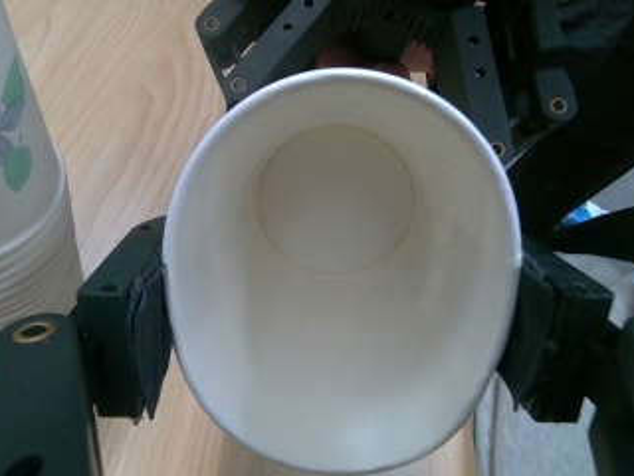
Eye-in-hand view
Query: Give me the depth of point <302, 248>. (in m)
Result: 0.124 m
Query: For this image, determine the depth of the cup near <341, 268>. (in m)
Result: 0.126 m
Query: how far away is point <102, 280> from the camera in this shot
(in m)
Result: 0.070 m
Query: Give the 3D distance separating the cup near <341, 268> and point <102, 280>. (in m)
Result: 0.071 m
